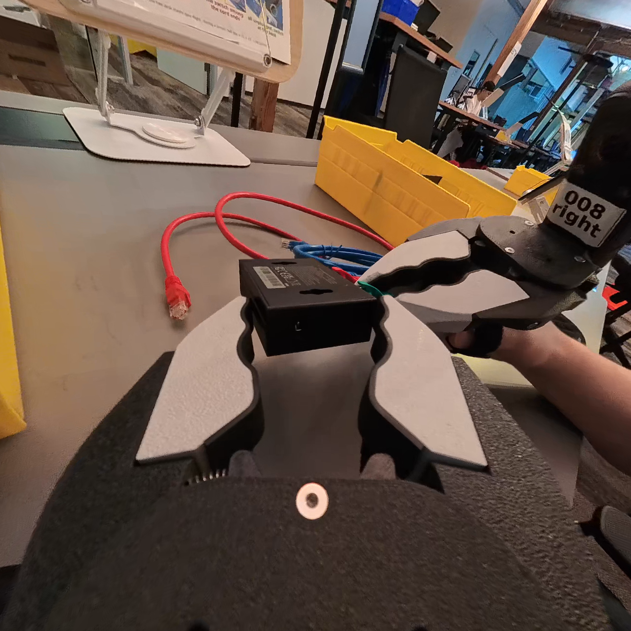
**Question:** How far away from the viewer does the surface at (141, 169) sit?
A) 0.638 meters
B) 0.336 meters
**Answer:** B) 0.336 meters

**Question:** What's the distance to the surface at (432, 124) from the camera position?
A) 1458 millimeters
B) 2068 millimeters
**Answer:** A) 1458 millimeters

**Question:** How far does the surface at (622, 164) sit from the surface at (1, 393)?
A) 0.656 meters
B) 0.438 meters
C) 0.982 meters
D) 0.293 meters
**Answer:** D) 0.293 meters

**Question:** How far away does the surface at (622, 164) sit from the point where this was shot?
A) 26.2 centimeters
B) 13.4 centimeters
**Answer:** B) 13.4 centimeters

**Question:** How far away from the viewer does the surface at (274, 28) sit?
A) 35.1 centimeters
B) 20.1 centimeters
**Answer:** A) 35.1 centimeters

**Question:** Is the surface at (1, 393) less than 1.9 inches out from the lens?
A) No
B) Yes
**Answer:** A) No

